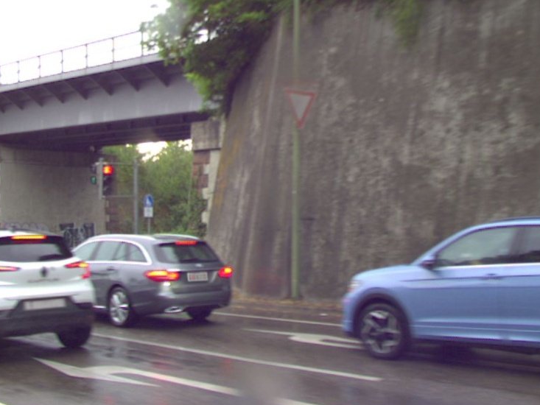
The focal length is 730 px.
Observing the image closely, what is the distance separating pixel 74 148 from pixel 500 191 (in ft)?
120

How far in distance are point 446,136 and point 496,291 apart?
17.7ft

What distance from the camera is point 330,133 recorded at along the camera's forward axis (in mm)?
14179

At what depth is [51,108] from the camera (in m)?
35.8

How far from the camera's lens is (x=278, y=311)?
13575 mm

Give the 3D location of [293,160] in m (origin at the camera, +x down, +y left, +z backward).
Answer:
(-0.77, -0.43, -14.03)

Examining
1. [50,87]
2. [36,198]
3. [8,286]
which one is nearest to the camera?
[8,286]

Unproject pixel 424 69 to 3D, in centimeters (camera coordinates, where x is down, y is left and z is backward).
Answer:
(-224, -267, -1305)

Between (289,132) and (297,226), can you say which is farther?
(289,132)

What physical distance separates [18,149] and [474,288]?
38.7 metres

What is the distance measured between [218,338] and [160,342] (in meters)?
0.88

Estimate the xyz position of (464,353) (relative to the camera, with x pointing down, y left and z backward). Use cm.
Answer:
(150, -198, -760)

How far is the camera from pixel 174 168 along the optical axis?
57161 millimetres

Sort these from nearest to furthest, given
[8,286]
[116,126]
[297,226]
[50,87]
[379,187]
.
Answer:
[8,286]
[379,187]
[297,226]
[116,126]
[50,87]

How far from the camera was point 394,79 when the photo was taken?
13413mm

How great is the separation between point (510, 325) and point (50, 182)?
3783 cm

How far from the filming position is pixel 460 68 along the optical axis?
12.6 meters

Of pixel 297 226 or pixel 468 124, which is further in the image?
pixel 297 226

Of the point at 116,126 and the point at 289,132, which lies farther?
the point at 116,126

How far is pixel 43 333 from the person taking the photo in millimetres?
8286

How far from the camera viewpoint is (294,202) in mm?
14059

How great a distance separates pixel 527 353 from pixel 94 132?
3338 centimetres

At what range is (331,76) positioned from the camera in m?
14.5
